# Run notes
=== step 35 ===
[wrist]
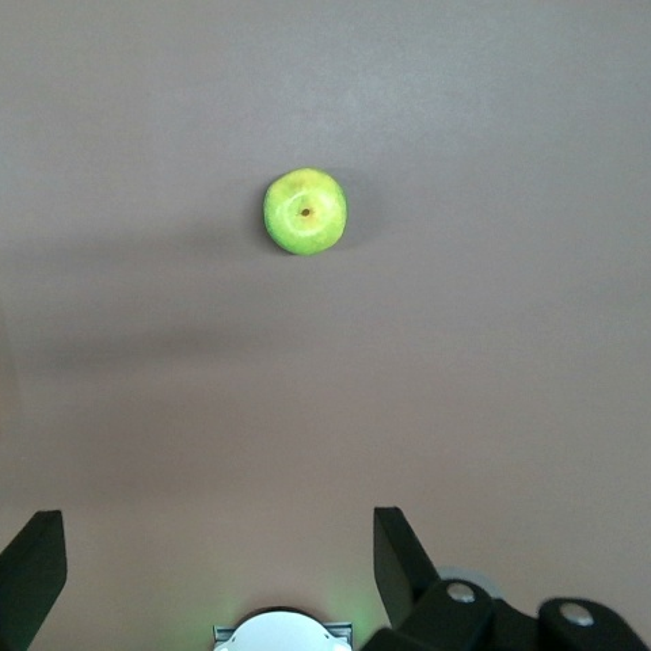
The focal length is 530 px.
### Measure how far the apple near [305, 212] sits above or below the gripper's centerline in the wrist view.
13 cm up.

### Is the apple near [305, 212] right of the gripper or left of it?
Right.

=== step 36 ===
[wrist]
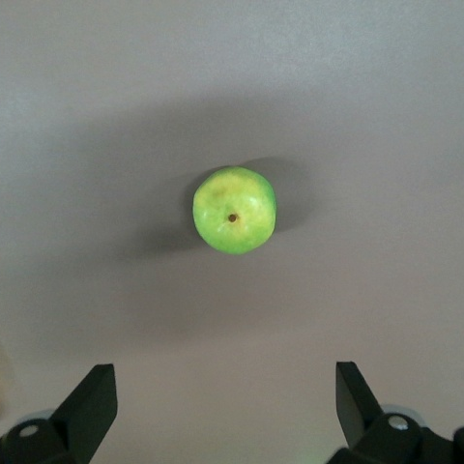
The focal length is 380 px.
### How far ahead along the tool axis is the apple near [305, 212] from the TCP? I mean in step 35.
Around 33 cm.

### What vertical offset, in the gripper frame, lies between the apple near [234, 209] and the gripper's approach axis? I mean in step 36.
6 cm up.

